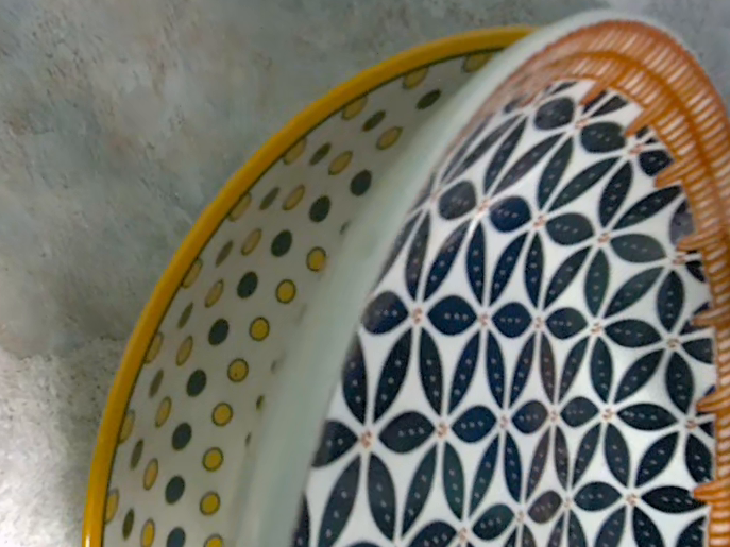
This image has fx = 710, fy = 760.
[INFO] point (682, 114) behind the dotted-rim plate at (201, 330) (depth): 2 inches.
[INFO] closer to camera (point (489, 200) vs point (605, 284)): Point (489, 200).
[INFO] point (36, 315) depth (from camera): 6 inches.
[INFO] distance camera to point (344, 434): 6 inches.
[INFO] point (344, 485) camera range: 6 inches.
